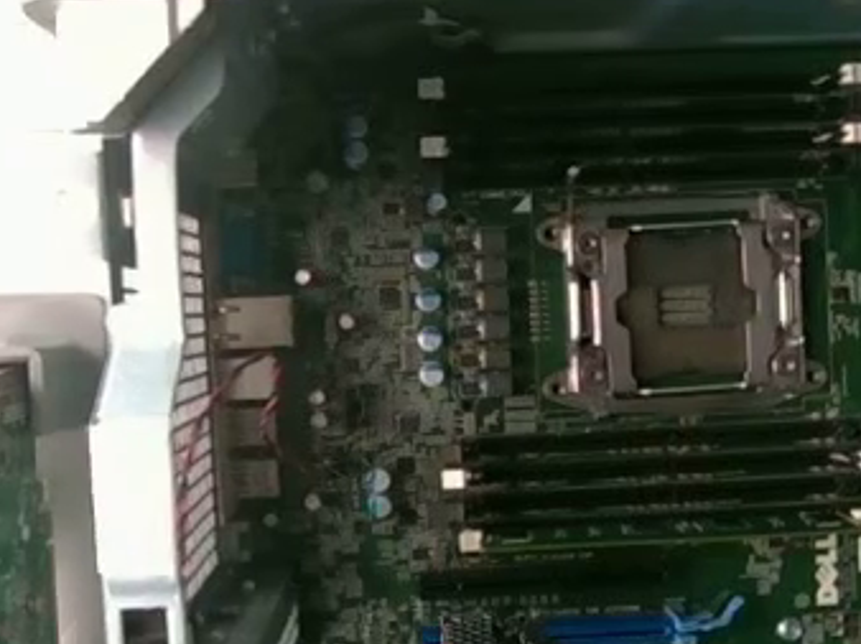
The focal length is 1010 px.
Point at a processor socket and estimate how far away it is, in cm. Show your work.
Pixel: (683, 286)
Endpoints: (569, 308), (800, 300)
Size in the image = √((800 - 569)² + (308 - 300)²) = 231 px
Actual size ≈ 8.3 cm
Depth = focal length · actual size / size in the image = 1010 · 8.3 / 231 = 36.3 cm
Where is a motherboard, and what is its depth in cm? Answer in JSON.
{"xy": [661, 380], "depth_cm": 35.9}
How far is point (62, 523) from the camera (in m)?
0.37
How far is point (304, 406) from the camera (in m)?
0.35
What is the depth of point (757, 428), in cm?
36.1
